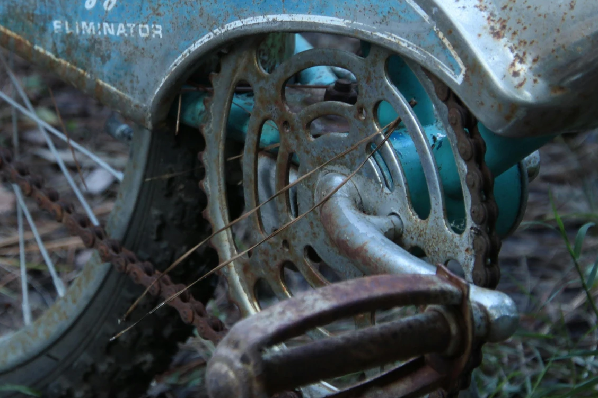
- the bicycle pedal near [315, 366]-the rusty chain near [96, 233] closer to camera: bicycle pedal
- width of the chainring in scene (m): 0.16
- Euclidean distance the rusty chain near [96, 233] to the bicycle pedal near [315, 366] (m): 0.19
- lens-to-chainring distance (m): 0.68
